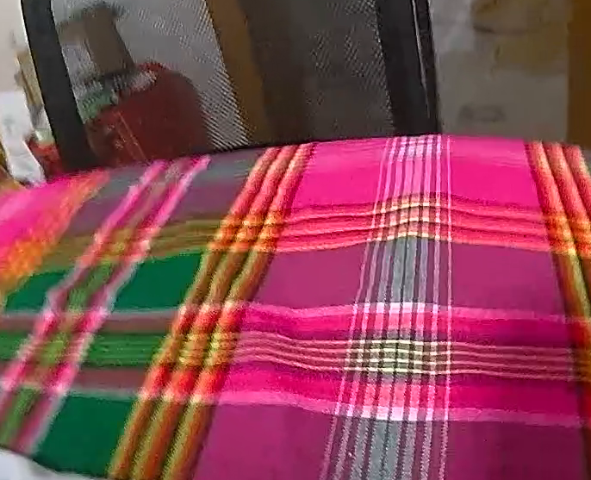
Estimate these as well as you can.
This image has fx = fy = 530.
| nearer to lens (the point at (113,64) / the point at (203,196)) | point at (203,196) |
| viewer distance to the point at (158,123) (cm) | 59.5 |
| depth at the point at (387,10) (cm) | 46.7 |
